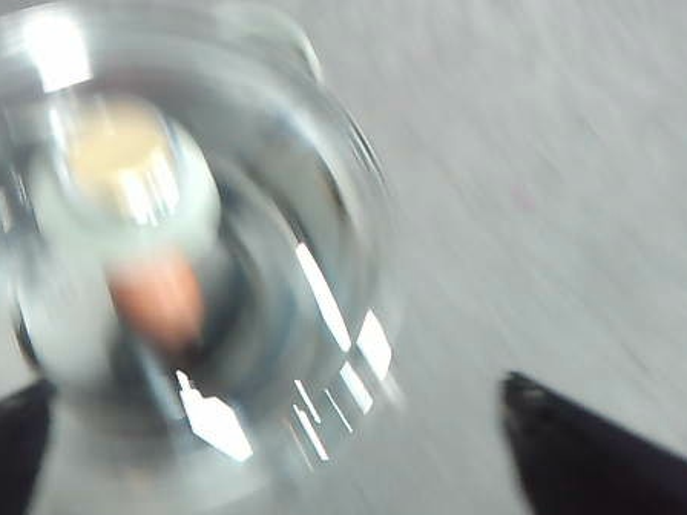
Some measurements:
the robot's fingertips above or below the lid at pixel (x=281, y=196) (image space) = below
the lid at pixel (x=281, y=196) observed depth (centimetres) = 38.8
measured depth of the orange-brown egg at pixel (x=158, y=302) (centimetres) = 36.1
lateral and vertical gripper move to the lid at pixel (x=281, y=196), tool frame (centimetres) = 0.3 to the right and 3.2 down
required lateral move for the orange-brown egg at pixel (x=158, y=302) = left
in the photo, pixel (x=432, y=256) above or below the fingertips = above
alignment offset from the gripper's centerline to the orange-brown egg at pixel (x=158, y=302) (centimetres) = 6.1 to the left and 7.6 down
